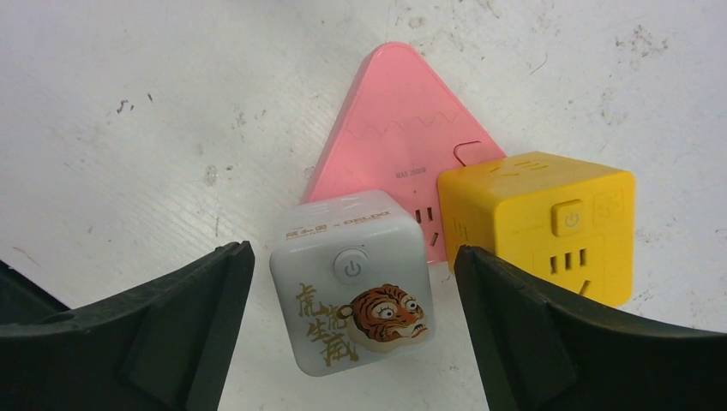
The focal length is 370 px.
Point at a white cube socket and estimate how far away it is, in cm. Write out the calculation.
Position in the image: (349, 270)
Edge pixels: (279, 299), (426, 259)
Size in the image = sqrt((426 - 279)^2 + (299 - 259)^2) = 152 px
Real size: about 5.5 cm
Distance from the camera = focal length * real size / size in the image = 370 * 5.5 / 152 = 13.4 cm
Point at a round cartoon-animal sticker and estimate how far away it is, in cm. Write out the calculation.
Position in the image: (385, 316)
Edge pixels: (352, 340), (416, 303)
Size in the image = sqrt((416 - 352)^2 + (340 - 303)^2) = 74 px
Real size: about 2.8 cm
Distance from the camera = focal length * real size / size in the image = 370 * 2.8 / 74 = 14.0 cm
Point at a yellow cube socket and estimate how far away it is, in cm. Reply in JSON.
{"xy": [536, 205], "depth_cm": 13.6}
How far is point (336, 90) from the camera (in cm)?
22.3
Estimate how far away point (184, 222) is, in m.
0.21
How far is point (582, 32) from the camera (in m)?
0.24
